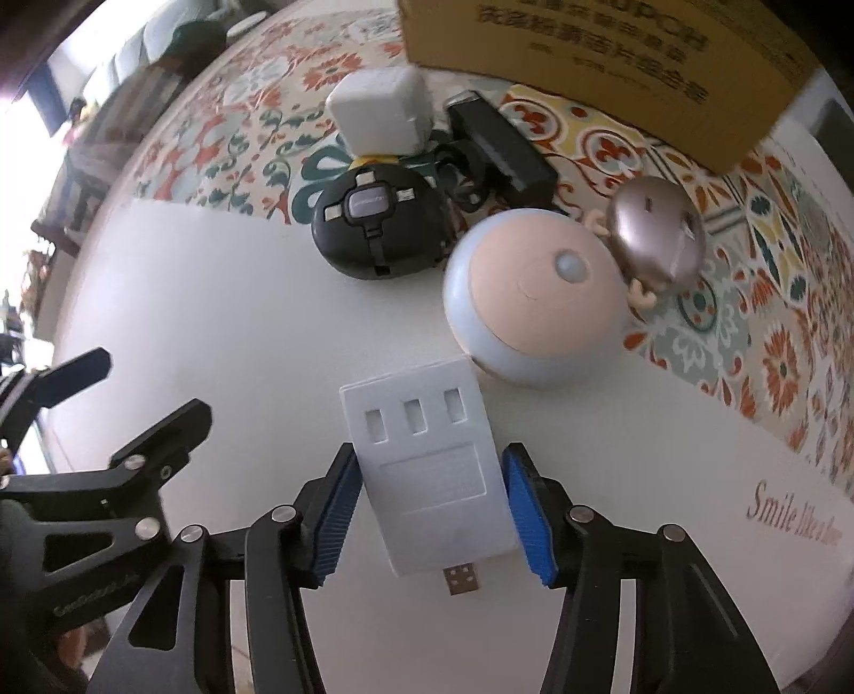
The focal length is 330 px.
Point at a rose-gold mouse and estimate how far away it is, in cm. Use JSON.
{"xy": [656, 235], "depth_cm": 10.4}
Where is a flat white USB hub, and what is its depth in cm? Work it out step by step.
Pixel: (427, 470)
Opposite edges: (365, 486), (496, 451)
Size in pixels = sqrt((496 - 365)^2 + (486 - 451)^2) = 136 px
Physical size ≈ 4.8 cm
Distance from the camera = focal length * physical size / size in pixels = 330 * 4.8 / 136 = 11.6 cm
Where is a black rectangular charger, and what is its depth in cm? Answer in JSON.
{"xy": [501, 147], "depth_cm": 11.5}
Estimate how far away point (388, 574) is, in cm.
12.6
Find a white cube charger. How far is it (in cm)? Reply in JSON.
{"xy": [384, 112], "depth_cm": 11.3}
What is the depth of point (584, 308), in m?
0.099
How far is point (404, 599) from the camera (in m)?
0.124
